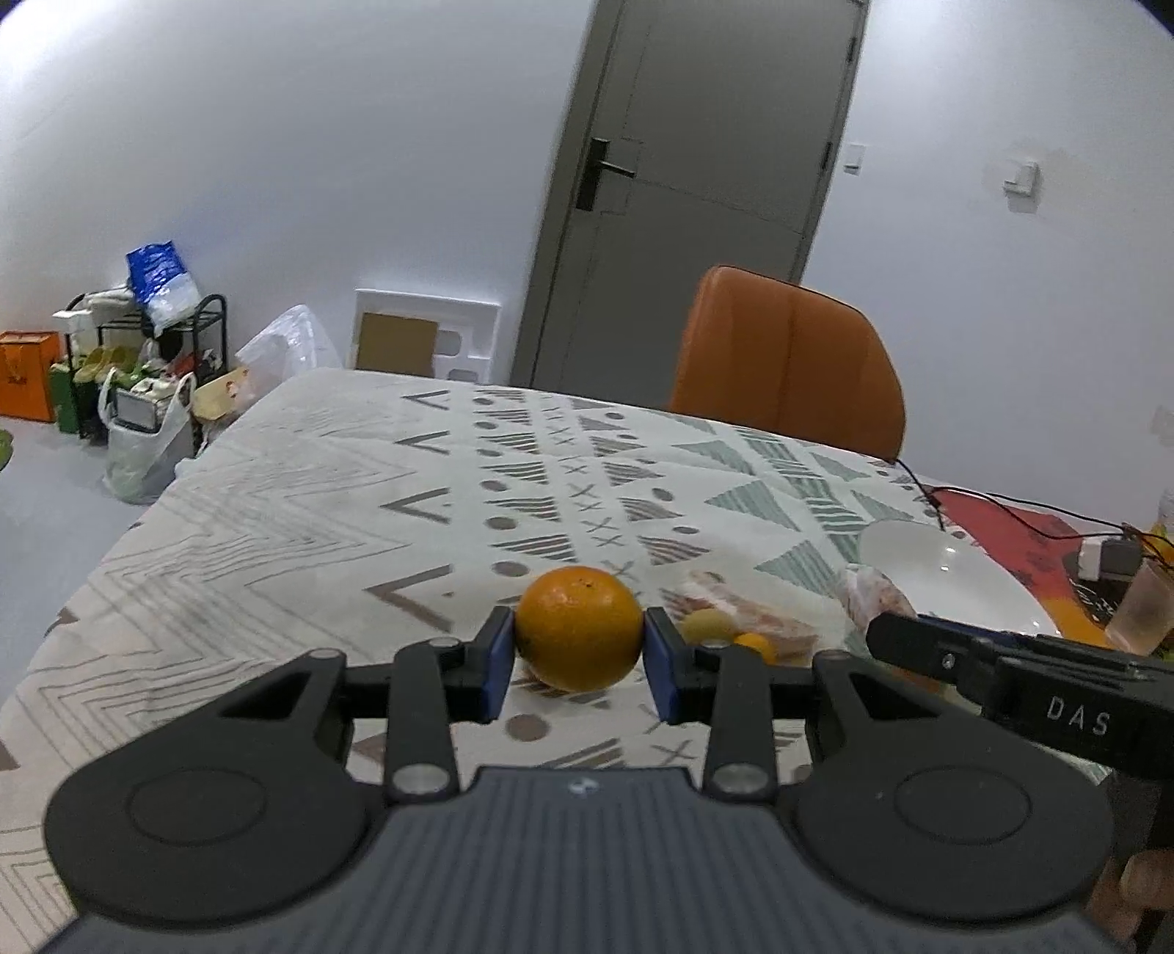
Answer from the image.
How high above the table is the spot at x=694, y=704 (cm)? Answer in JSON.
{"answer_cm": 11.4}
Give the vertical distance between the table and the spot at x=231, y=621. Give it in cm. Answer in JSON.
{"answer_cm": 0.0}
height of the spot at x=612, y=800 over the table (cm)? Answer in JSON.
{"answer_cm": 13.7}
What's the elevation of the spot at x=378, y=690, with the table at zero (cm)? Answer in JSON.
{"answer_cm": 11.0}
